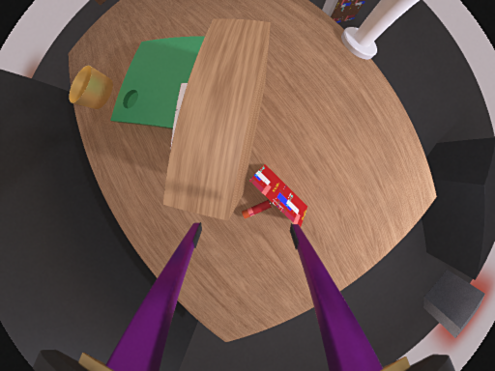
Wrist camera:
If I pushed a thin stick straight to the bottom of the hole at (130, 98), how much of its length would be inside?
16 mm
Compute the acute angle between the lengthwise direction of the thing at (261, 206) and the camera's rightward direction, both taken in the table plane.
25 degrees
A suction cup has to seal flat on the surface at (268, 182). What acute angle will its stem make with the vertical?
53 degrees
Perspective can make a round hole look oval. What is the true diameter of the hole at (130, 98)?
44 mm
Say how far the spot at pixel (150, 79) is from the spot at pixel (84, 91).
160 mm
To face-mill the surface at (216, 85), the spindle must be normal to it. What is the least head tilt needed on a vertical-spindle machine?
0 degrees
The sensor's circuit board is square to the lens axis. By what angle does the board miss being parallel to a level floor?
6 degrees
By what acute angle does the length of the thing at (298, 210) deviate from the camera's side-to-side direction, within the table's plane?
44 degrees
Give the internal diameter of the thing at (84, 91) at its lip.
93 mm
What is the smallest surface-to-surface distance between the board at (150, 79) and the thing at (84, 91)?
52 mm
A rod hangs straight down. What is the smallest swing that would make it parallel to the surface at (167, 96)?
90 degrees
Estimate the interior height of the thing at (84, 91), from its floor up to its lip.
78 mm
